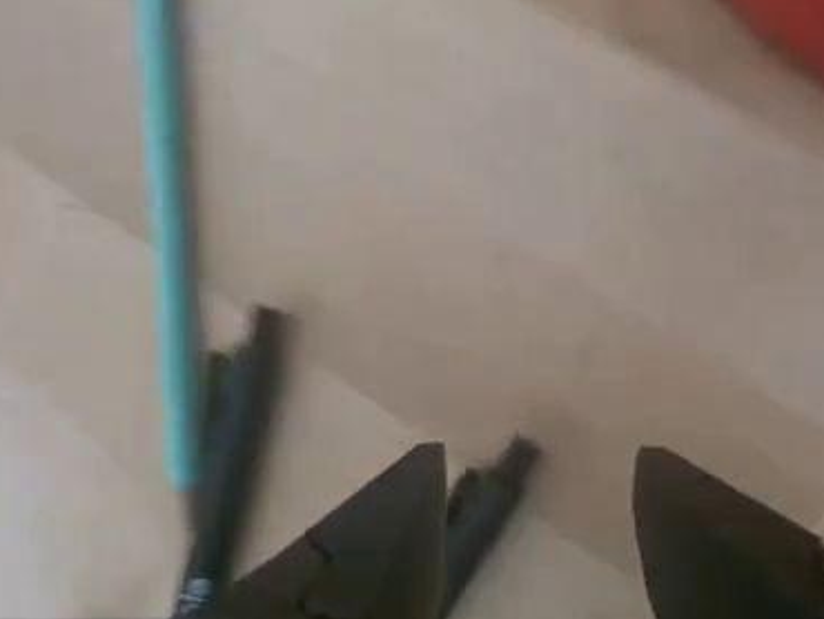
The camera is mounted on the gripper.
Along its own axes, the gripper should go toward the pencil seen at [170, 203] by 3 in to the left and 1 in up.
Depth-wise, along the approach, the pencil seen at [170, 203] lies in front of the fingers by 3 in.
